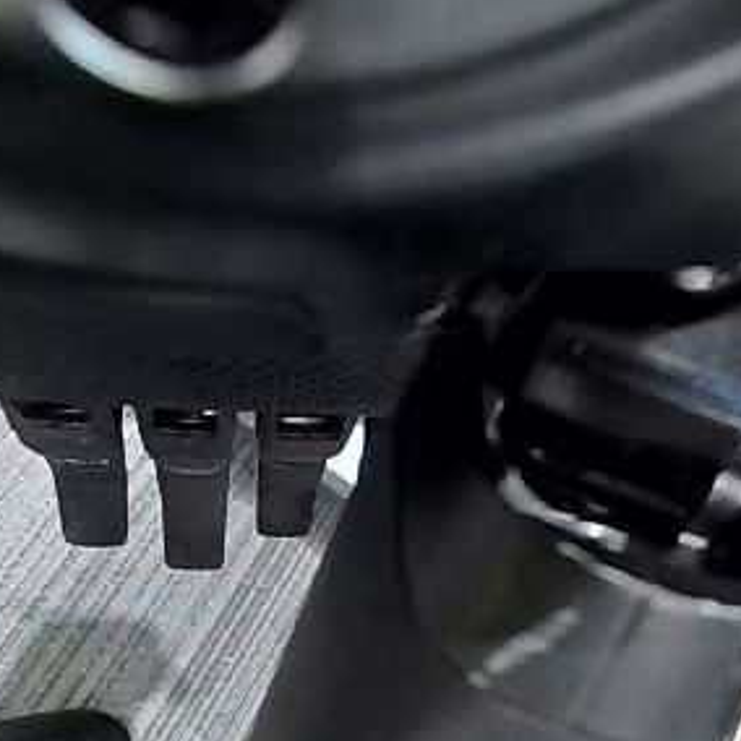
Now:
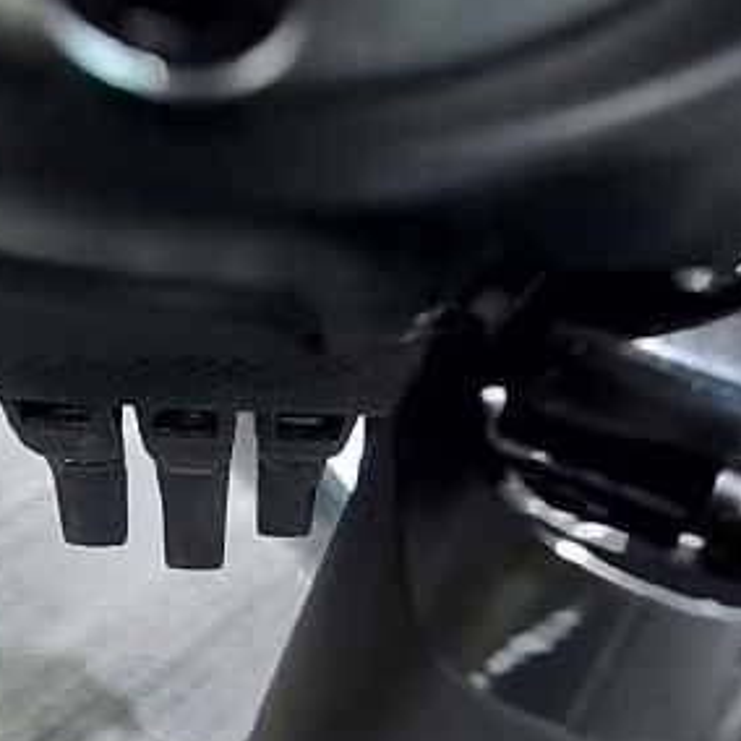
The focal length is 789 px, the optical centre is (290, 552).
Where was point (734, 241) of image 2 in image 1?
on the gripper
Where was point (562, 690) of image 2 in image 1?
on the gripper
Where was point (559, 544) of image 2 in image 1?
moved
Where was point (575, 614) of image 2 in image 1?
on the gripper
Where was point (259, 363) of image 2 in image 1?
on the gripper
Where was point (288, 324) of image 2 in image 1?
on the gripper
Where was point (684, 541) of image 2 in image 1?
on the gripper
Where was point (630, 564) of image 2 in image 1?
on the gripper
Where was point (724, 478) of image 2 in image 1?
on the gripper
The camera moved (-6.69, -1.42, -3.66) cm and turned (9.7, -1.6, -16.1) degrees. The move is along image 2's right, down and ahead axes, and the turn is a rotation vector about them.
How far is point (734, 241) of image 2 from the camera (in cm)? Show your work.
Match in image 1: it moves with the camera, so can't triangulate
Depth by eye: about 5.8 cm
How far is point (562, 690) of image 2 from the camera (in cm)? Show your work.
Match in image 1: it moves with the camera, so can't triangulate
Depth by eye: about 7.5 cm
